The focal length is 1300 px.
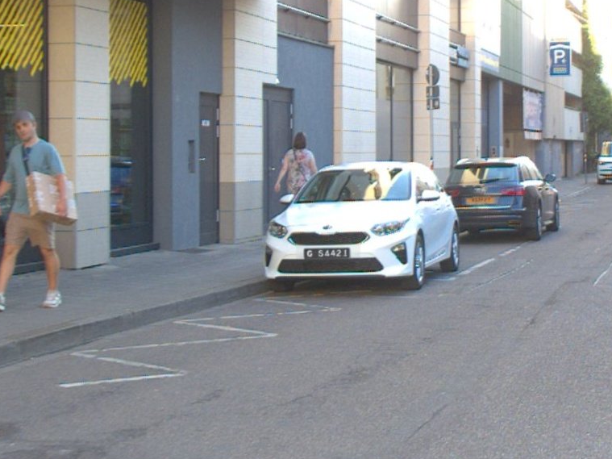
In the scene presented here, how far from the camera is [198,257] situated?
693 inches

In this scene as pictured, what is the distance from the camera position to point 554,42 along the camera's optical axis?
58.4 m

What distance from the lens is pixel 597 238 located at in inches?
890

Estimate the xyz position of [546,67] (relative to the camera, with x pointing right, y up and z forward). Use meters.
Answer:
(10.94, 7.02, 58.54)

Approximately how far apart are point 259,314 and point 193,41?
721 centimetres

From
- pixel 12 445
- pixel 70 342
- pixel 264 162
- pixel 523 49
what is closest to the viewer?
pixel 12 445

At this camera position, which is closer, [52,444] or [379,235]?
[52,444]

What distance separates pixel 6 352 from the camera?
995 centimetres

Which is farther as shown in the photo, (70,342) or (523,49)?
(523,49)

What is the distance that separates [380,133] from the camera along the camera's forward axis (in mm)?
28461

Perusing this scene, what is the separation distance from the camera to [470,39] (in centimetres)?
4011

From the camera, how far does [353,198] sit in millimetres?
15337

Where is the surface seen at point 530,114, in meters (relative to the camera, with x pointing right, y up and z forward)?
(9.51, 4.60, 54.42)

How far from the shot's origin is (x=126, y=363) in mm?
9842

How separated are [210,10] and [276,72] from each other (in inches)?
100

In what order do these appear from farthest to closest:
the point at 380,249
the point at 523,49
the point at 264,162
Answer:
the point at 523,49 > the point at 264,162 > the point at 380,249

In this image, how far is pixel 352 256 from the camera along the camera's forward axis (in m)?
14.6

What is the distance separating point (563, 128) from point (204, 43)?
157ft

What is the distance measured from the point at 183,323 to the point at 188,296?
1199mm

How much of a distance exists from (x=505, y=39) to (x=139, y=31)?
1226 inches

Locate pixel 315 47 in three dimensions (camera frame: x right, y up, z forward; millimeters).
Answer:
(190, 3292, 24736)

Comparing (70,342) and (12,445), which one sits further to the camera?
(70,342)

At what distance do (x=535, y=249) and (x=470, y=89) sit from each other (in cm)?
2029
